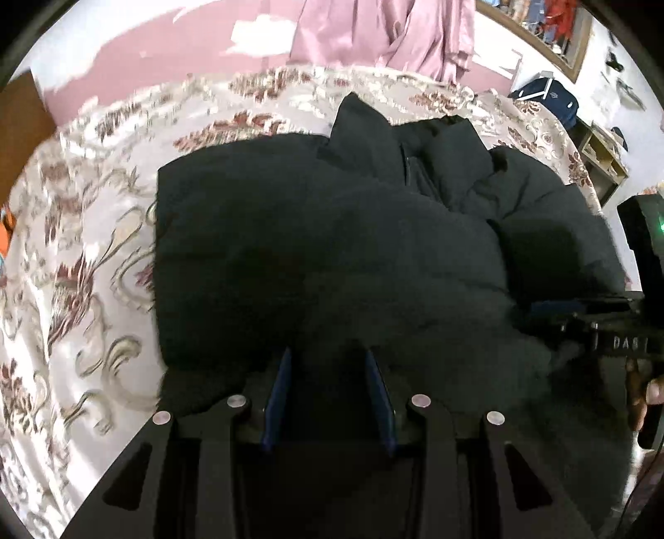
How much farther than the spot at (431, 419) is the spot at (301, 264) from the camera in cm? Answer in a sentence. The spot at (301, 264) sits 7.1 cm further back.
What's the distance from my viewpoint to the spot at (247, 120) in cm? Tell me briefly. About 27.2 cm from the camera.
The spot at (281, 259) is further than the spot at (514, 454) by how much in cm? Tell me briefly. Approximately 8.9 cm.
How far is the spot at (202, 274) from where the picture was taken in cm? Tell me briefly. Maybe 12.5 cm.
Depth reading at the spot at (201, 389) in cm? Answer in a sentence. That's 10.8 cm.
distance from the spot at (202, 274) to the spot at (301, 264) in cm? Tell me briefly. Around 5.4 cm.
